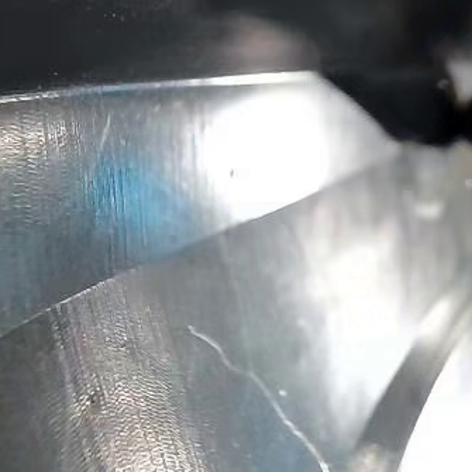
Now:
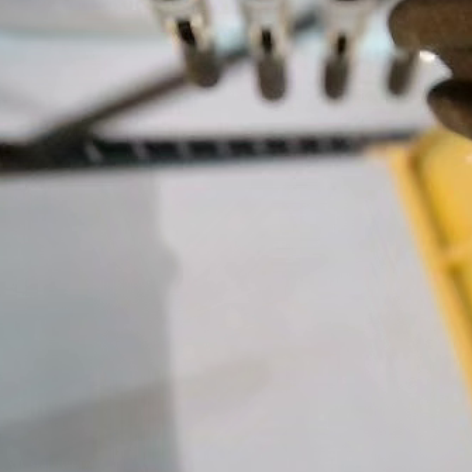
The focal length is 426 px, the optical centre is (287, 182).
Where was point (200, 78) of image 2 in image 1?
moved
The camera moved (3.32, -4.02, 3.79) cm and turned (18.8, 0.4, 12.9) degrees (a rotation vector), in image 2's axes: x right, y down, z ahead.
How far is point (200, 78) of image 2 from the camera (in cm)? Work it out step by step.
Same point in image 1: it moved, so can't triangulate
Estimated depth ≈ 17.6 cm
